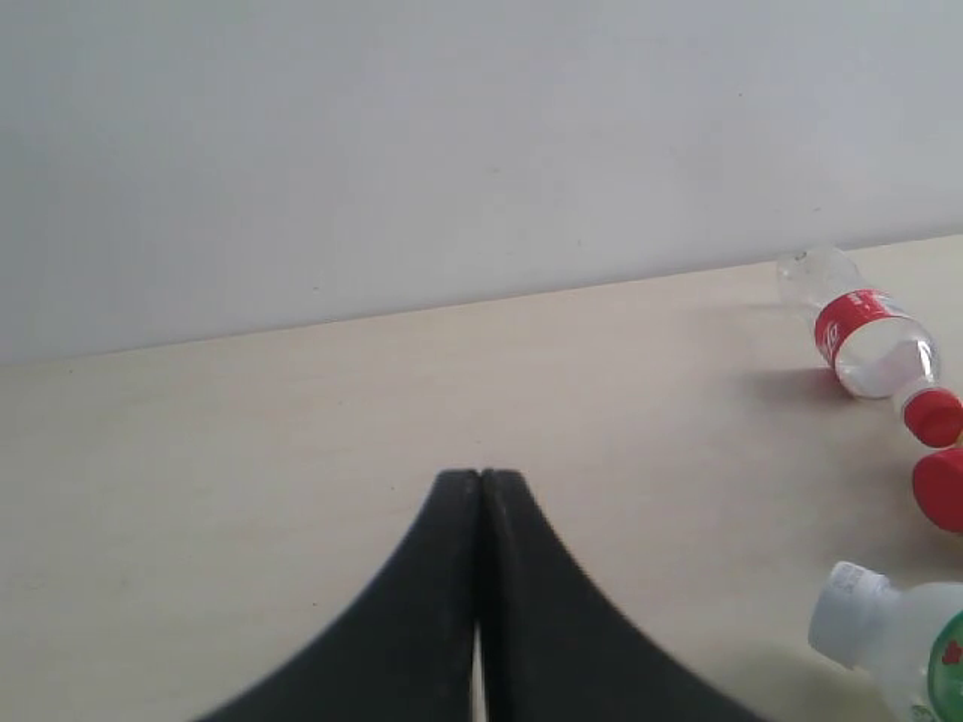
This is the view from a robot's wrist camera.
In this image, the bottle located at [880, 352] sits on the gripper's right.
Along where the gripper points, the separation between its tips and the bottle located at [880, 352] is three hundred forty millimetres.
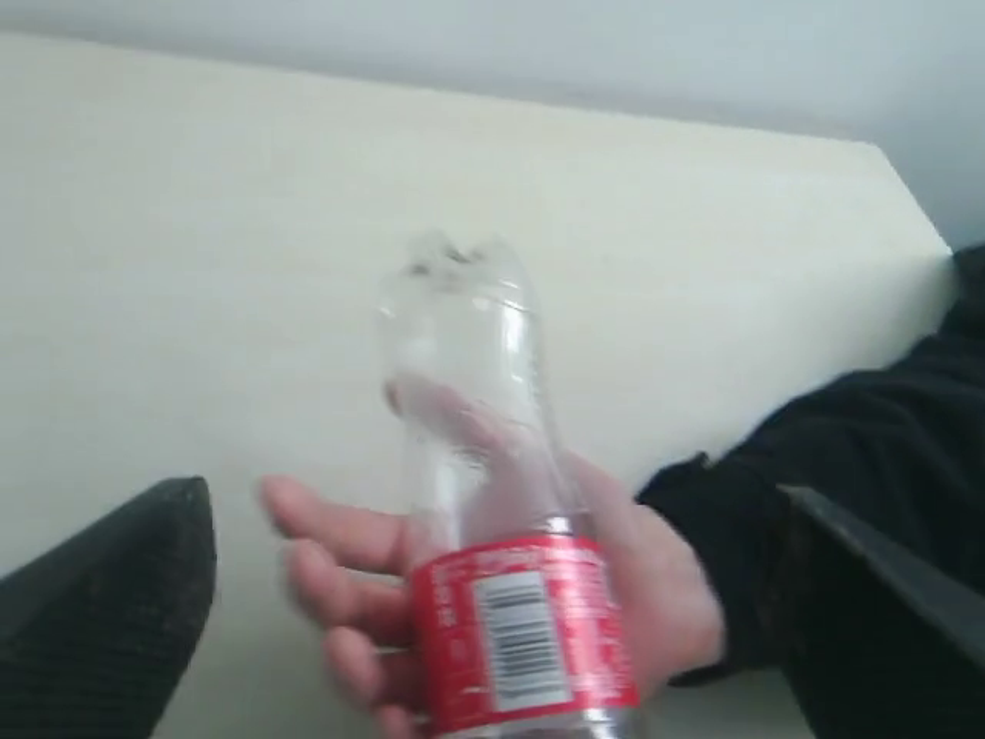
Along where the gripper points, the separation between its tips and the red label is fifty-six millimetres.
